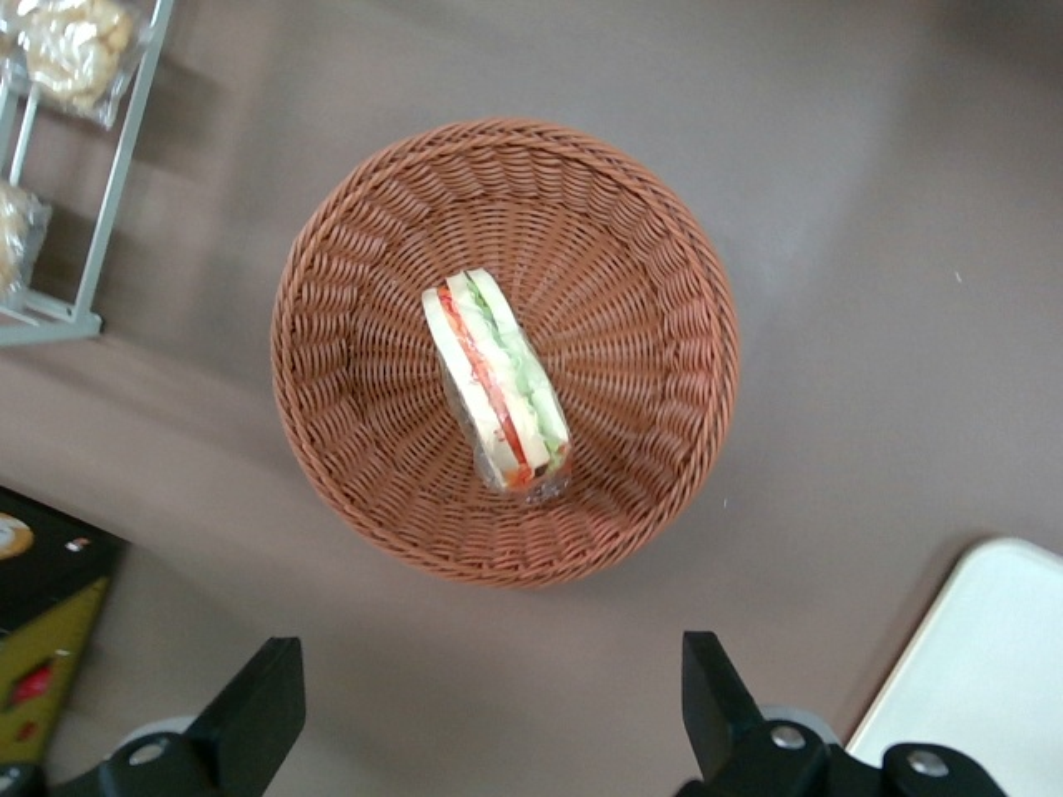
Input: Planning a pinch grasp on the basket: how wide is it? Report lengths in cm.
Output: 29.2 cm
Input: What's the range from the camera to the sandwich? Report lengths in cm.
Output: 36.4 cm
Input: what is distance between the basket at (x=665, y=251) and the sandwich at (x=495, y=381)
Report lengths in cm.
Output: 13.9 cm
